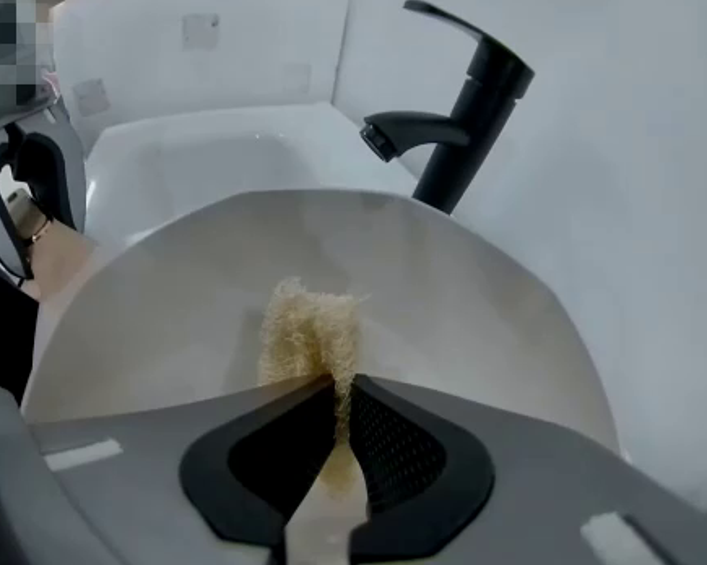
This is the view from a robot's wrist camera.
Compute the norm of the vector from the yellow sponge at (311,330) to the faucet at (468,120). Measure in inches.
6.5
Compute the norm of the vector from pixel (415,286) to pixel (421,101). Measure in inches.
10.3
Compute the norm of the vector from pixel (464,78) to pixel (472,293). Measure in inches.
9.7
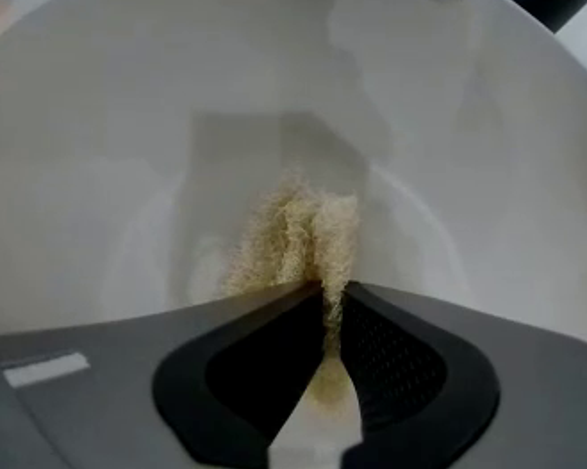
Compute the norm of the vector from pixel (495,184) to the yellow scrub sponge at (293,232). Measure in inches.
4.0
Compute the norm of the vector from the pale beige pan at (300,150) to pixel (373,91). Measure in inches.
1.9
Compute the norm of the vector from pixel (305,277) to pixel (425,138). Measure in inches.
3.5
